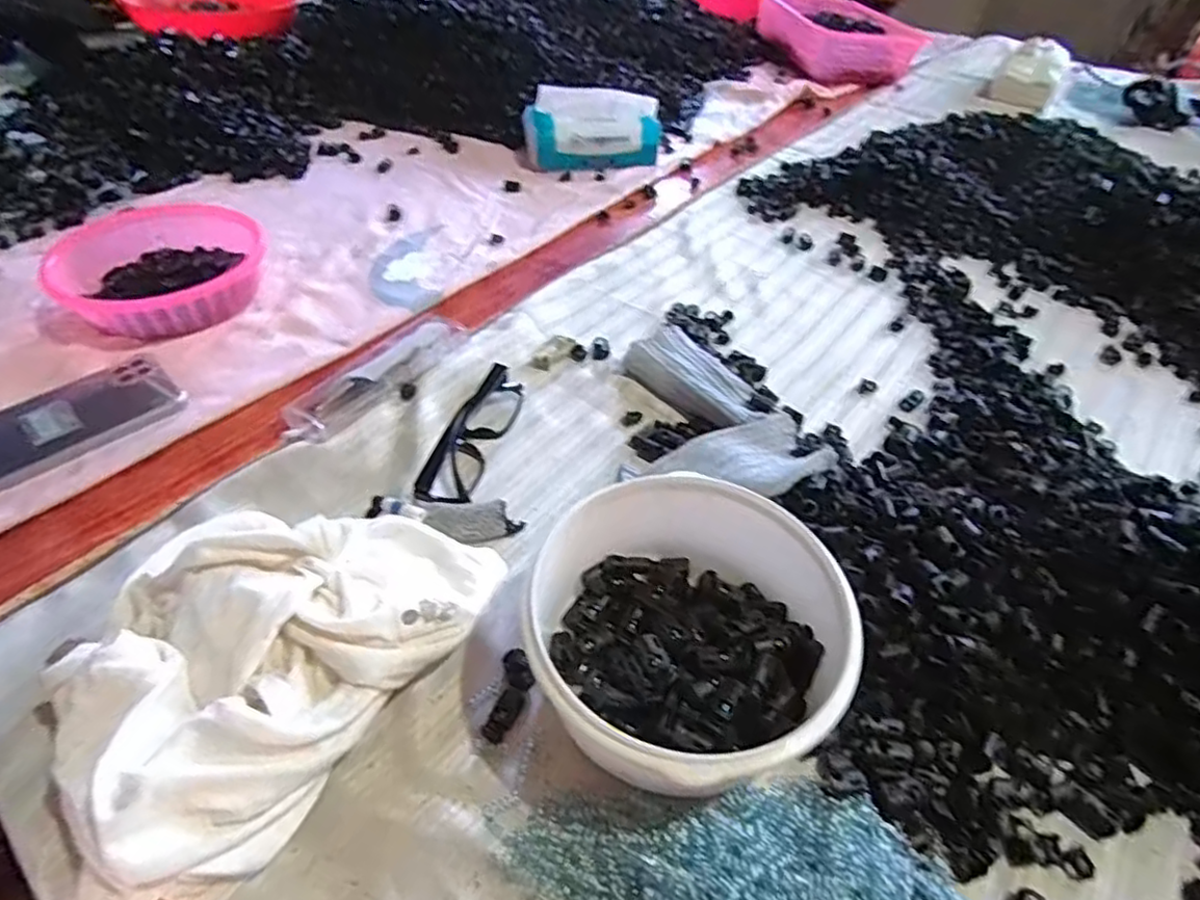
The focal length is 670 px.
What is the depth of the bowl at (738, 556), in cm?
36.1
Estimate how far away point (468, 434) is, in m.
0.487
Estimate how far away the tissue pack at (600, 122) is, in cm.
85.2
